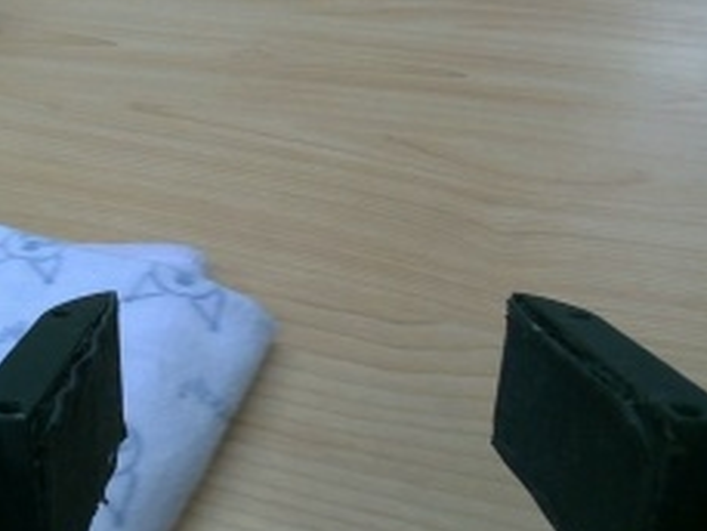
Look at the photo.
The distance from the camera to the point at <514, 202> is 256 millimeters.
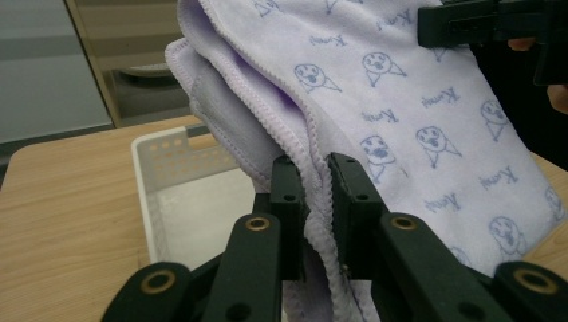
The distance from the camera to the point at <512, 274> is 56 millimeters.
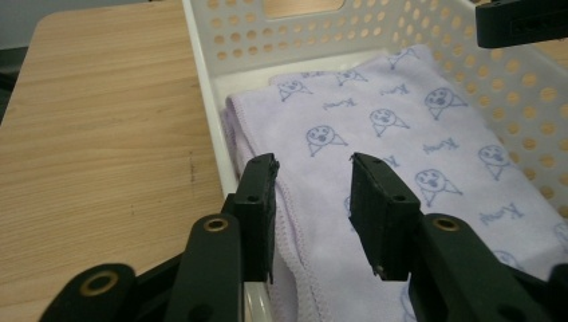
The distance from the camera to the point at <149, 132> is 240 millimeters.
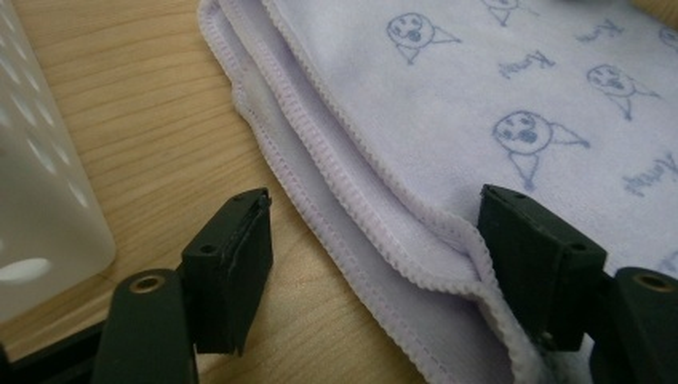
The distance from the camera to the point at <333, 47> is 119 millimeters.
